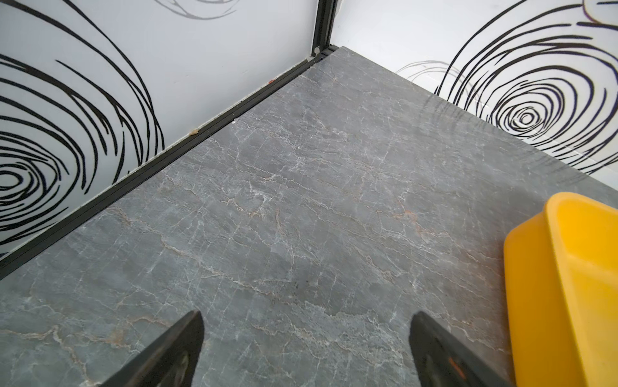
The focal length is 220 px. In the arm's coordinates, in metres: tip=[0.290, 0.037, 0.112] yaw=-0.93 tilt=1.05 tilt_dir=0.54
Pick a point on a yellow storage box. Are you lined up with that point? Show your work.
Yellow storage box: pixel (551, 268)
Going straight down, the gripper lands at: (285, 331)
Gap right in the image: about 0.225 m
Gap up in the image: about 0.043 m
Image right, in the arm's axes = (cos(yaw), sin(yaw)) = (cos(-0.93), sin(-0.93)) = (0.598, -0.802)
Image up, in the arm's axes = (-sin(yaw), cos(yaw)) = (0.802, 0.598)
Move = gap right * image right + gap up * image up = 0.225 * (0.598, -0.802) + 0.043 * (0.802, 0.598) = (0.169, -0.155) m
New position = tip + move = (0.290, 0.037) + (0.169, -0.155) = (0.459, -0.118) m
Distance to move = sqrt(0.169^2 + (-0.155)^2) = 0.229 m
Lined up (within 0.02 m)? 0.229 >= 0.02, so no
